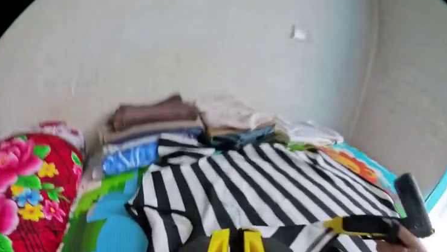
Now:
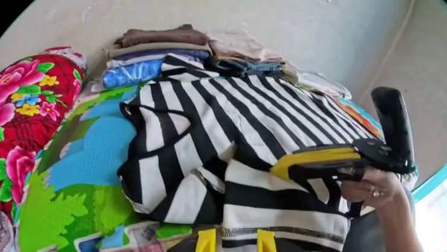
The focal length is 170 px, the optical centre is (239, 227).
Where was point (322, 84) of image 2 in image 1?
[313, 136]
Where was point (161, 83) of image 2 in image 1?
[162, 170]
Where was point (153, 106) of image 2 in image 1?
[156, 205]
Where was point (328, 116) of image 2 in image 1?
[325, 179]
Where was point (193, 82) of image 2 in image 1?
[192, 165]
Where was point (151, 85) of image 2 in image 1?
[152, 174]
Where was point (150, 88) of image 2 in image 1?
[152, 179]
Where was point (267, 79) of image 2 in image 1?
[261, 146]
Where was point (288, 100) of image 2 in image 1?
[284, 172]
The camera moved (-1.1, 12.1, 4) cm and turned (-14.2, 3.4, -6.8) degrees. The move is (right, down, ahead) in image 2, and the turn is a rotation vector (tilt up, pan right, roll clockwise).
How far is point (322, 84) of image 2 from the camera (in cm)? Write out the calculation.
In image 1: (313, 136)
Lens distortion: too large to triangulate
Estimated depth ≈ 63.8 cm
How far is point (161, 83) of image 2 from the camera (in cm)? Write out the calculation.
In image 1: (162, 170)
Lens distortion: too large to triangulate
Estimated depth ≈ 40.1 cm
